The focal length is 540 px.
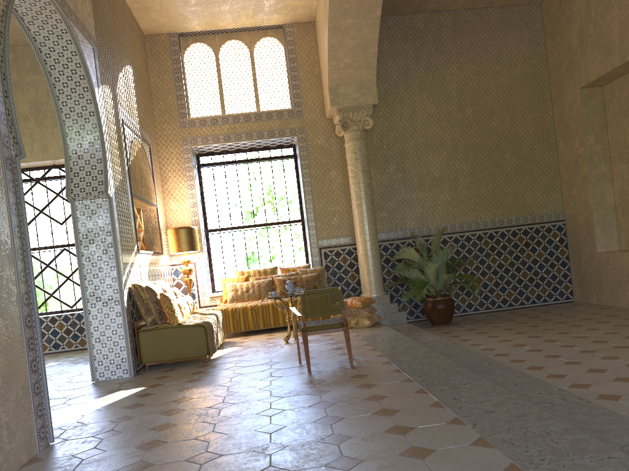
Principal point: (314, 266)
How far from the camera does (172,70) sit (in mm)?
14262

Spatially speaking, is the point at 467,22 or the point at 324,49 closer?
the point at 324,49

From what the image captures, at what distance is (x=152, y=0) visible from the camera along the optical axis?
490 inches

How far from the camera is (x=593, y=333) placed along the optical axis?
34.1ft

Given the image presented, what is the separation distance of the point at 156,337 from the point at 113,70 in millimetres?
5259

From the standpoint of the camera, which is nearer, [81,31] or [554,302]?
[81,31]

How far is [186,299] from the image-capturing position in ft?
37.8

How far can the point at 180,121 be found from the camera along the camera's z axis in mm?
14286

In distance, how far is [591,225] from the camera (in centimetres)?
1392

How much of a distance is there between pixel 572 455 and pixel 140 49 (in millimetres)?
13206

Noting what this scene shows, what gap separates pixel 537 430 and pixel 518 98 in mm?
12579

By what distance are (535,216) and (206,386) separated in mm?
10949

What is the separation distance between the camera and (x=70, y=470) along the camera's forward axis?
16.3 ft

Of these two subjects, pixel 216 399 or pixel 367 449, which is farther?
pixel 216 399

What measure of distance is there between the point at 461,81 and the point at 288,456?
12928 millimetres

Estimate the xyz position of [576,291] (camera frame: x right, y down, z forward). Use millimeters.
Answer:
(7215, 694, 14979)

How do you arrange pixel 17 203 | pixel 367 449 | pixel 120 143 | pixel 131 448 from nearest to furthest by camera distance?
pixel 367 449, pixel 131 448, pixel 17 203, pixel 120 143

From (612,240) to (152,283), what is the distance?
11.3 meters

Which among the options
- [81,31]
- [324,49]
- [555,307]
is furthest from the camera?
[555,307]

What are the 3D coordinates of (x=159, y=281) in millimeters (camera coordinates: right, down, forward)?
(-3332, 330, 11686)

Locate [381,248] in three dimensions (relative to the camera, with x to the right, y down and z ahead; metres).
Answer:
(1.80, -0.46, 14.72)

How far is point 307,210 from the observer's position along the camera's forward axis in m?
14.6

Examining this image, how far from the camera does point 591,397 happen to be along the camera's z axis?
6.53 metres
